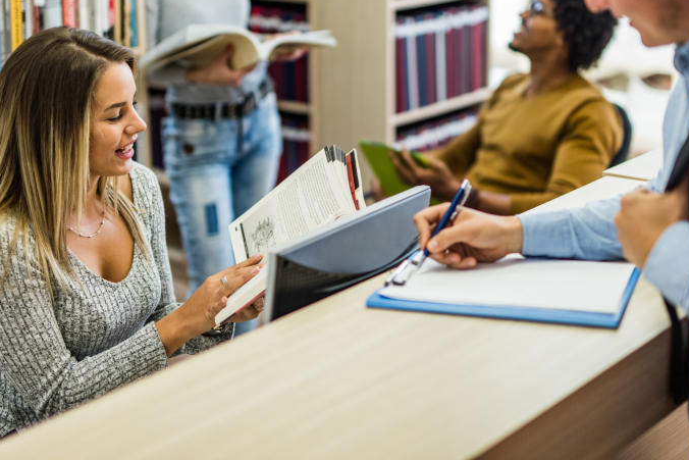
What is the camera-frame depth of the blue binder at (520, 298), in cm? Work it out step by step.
Edge pixels: (373, 293), (625, 315)
Real size across the view ≈ 30.7 cm
Apparent size = √((625 - 373)² + (315 - 293)²) = 253 px
Focal length ≈ 1020 px
Distance = focal length × real size / apparent size = 1020 × 30.7 / 253 = 123.8 cm
